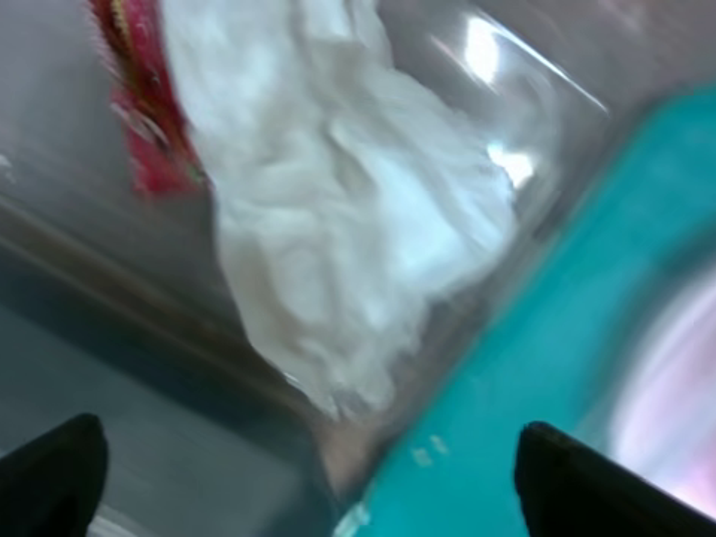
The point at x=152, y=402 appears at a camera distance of 8 in.
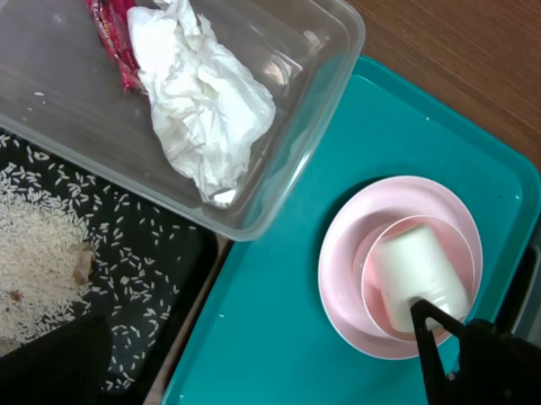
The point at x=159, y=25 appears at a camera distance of 11 in.
